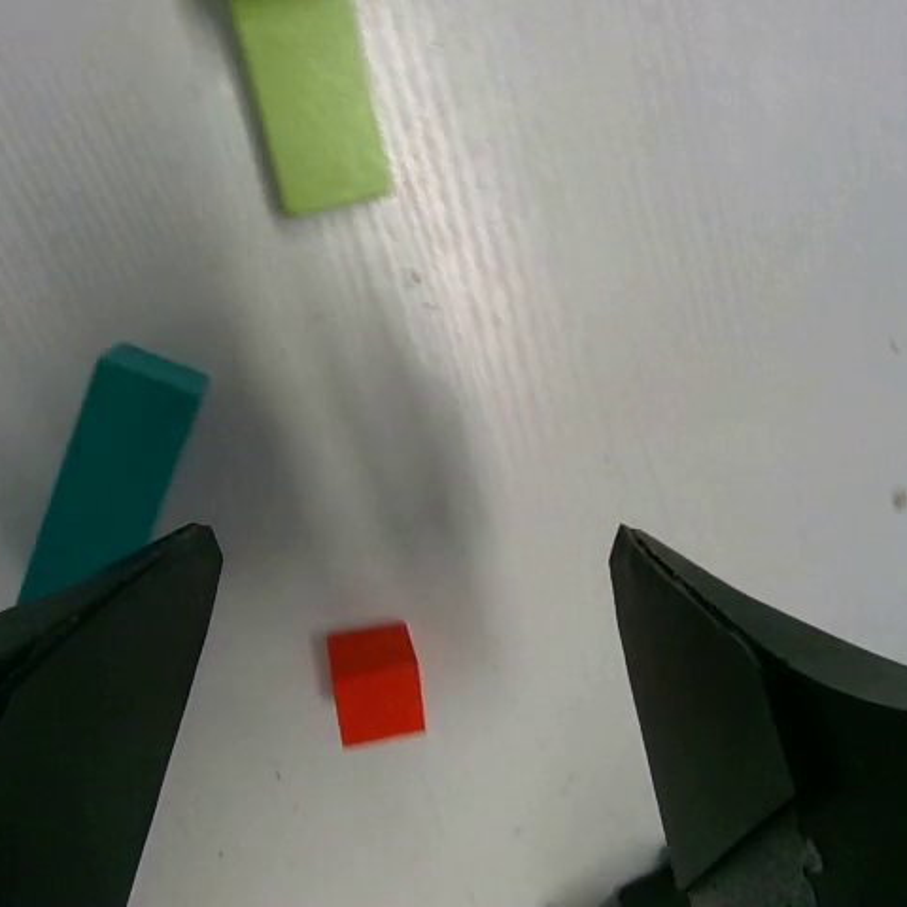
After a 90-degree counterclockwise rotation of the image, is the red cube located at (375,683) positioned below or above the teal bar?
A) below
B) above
B)
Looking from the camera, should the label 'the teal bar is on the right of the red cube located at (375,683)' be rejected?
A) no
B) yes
B)
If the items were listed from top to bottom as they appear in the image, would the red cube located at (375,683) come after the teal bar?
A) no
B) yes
B)
